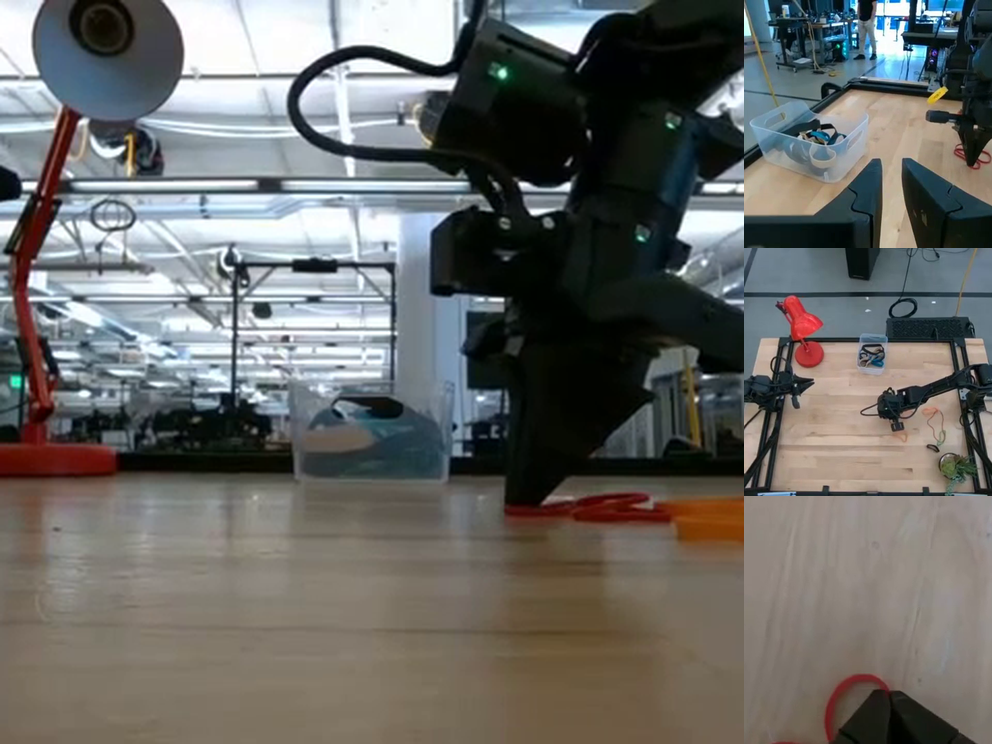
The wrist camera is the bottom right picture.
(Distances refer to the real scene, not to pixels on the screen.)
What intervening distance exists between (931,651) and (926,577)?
0.068 ft

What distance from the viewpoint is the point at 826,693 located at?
9.2 centimetres

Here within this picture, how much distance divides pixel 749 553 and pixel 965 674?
0.07 m

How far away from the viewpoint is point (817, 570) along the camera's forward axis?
0.09 metres

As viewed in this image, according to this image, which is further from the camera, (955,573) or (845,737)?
(955,573)

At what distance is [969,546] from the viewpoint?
3.87 inches

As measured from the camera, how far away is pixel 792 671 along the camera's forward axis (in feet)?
0.30

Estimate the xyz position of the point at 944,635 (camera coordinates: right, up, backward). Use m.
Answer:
(0.022, -0.005, -0.096)

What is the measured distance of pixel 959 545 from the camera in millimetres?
98

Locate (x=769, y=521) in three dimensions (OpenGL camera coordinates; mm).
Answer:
(-27, 26, -91)

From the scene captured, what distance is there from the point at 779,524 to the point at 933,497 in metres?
0.04

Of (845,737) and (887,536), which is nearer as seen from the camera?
(845,737)

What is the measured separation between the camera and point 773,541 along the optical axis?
0.296 feet

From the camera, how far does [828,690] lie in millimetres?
92

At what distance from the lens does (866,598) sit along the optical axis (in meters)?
0.09

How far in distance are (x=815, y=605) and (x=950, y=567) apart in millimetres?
40

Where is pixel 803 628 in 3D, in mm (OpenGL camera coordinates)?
(-18, -2, -93)

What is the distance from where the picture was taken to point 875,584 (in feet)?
0.31

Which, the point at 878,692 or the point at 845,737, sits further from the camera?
the point at 878,692
